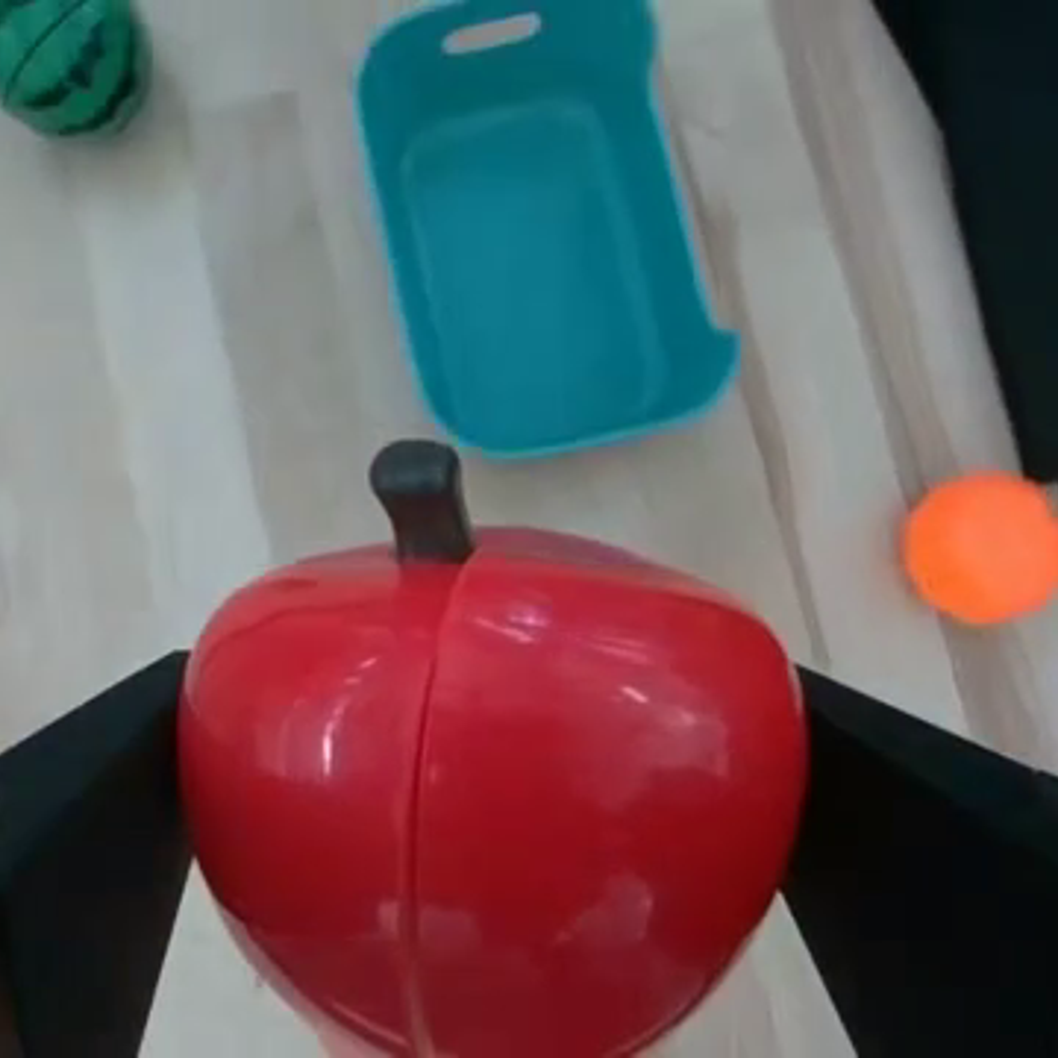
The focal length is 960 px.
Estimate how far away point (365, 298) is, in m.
0.37
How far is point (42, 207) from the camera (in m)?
0.38
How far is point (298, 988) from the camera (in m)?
0.08
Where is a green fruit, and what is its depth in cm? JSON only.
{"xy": [66, 48], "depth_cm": 32.6}
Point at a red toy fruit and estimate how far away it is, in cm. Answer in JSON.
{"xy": [495, 724], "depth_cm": 7.0}
